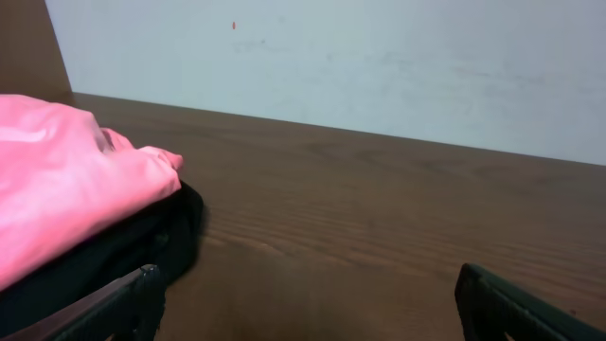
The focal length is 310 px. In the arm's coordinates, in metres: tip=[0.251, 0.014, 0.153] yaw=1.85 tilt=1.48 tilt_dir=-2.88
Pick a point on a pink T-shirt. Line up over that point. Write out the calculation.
Pink T-shirt: at (65, 180)
Where the gripper would land: below the image
Error right in the image ≈ -0.155 m
Error up in the image ≈ 0.108 m
Image right, in the arm's axes = (cos(yaw), sin(yaw)) = (cos(1.85), sin(1.85)) = (-0.276, 0.961)
Image up, in the arm's axes = (-sin(yaw), cos(yaw)) = (-0.961, -0.276)
Move = error right × image right + error up × image up = -0.155 × (-0.276, 0.961) + 0.108 × (-0.961, -0.276) = (-0.061, -0.179) m
Goal = tip + move = (0.251, 0.014) + (-0.061, -0.179) = (0.190, -0.165) m
Distance to move = √((-0.061)² + (-0.179)²) = 0.189 m
Lined up before the move (within 0.02 m)? 0.189 ≥ 0.02, so no
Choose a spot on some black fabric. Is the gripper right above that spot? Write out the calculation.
Black fabric: at (142, 241)
Where the gripper would land: below the image
Error right in the image ≈ -0.120 m
Error up in the image ≈ 0.120 m
Image right, in the arm's axes = (cos(yaw), sin(yaw)) = (cos(1.85), sin(1.85)) = (-0.276, 0.961)
Image up, in the arm's axes = (-sin(yaw), cos(yaw)) = (-0.961, -0.276)
Move = error right × image right + error up × image up = -0.120 × (-0.276, 0.961) + 0.120 × (-0.961, -0.276) = (-0.082, -0.148) m
Goal = tip + move = (0.251, 0.014) + (-0.082, -0.148) = (0.169, -0.134) m
Distance to move = √((-0.082)² + (-0.148)²) = 0.169 m
Lined up (within 0.02 m)? 0.169 ≥ 0.02, so no
